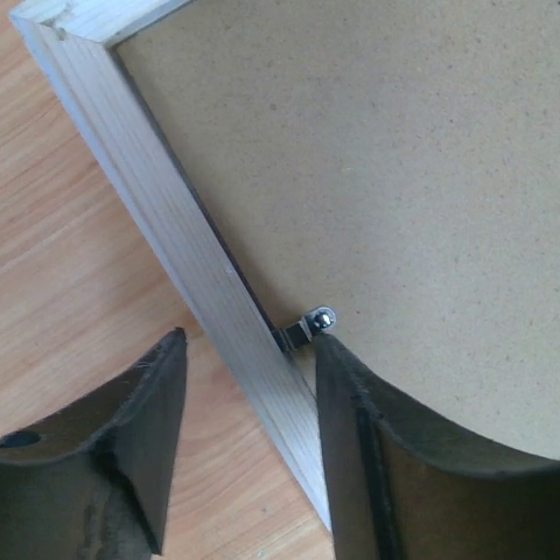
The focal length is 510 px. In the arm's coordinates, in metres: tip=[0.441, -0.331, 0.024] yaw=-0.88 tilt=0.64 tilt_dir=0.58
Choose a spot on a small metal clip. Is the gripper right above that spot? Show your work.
Small metal clip: pixel (316, 321)
Going straight down, the gripper lands at: (248, 337)
Offset right in the picture ≈ 0.021 m
Offset up in the picture ≈ 0.005 m
Picture right, in the arm's axes = (cos(yaw), sin(yaw)) = (cos(-0.88), sin(-0.88)) = (0.637, -0.771)
Picture up, in the arm's axes = (-sin(yaw), cos(yaw)) = (0.771, 0.637)
Move = offset right × picture right + offset up × picture up = 0.021 × (0.637, -0.771) + 0.005 × (0.771, 0.637) = (0.017, -0.013) m
Target = tip + move = (0.441, -0.331) + (0.017, -0.013) = (0.458, -0.344) m
Length of the move = √(0.017² + (-0.013)²) = 0.021 m
Lined up (within 0.02 m)? 0.021 ≥ 0.02, so no
